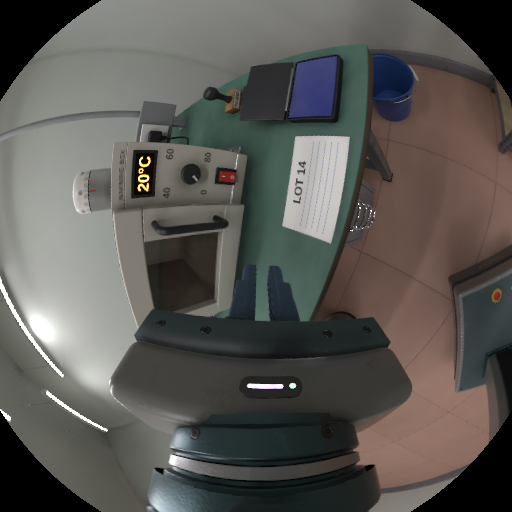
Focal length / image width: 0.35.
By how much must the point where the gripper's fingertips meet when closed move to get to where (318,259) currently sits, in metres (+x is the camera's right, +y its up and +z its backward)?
(0.073, 0.013, -0.054)

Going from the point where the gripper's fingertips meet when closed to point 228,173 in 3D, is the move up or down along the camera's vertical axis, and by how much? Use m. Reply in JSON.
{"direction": "up", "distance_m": 0.139}

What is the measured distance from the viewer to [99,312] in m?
1.04

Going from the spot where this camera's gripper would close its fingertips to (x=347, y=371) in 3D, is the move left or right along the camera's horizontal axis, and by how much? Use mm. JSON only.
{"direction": "right", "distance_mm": 26}

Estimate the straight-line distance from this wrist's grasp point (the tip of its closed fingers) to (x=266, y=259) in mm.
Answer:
124

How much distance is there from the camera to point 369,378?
43 millimetres

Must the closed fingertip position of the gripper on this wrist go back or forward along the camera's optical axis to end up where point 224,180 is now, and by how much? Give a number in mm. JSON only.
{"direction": "forward", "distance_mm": 85}

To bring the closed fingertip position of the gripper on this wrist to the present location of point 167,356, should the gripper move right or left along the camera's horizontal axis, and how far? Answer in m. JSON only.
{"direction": "left", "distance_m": 0.036}

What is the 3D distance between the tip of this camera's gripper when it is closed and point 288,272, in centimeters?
10.3

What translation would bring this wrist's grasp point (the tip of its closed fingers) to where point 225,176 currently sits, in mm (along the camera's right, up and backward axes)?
(-50, 134, -82)

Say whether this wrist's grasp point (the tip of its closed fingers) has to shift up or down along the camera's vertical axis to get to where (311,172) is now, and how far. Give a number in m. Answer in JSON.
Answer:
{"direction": "up", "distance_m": 0.119}

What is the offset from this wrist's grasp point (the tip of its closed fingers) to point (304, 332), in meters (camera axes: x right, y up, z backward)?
(0.015, -0.014, 0.095)

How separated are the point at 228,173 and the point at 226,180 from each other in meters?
0.01

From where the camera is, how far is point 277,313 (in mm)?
99

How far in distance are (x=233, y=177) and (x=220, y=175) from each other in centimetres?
2.1

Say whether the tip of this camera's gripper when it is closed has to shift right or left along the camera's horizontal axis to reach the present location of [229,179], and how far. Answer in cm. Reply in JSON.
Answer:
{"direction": "left", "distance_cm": 4.5}

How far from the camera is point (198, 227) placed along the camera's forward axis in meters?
0.20

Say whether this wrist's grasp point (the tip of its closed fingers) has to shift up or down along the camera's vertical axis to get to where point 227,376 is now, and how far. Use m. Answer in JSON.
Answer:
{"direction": "down", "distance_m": 0.021}

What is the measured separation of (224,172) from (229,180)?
0.01 metres

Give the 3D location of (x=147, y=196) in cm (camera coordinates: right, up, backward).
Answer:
(-13.5, 7.4, -18.8)
